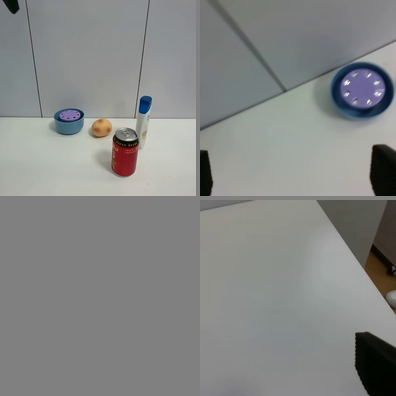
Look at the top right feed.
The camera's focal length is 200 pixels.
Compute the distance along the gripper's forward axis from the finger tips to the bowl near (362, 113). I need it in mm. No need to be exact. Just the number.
274
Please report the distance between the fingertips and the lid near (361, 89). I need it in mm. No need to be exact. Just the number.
330
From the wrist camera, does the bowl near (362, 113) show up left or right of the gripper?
right
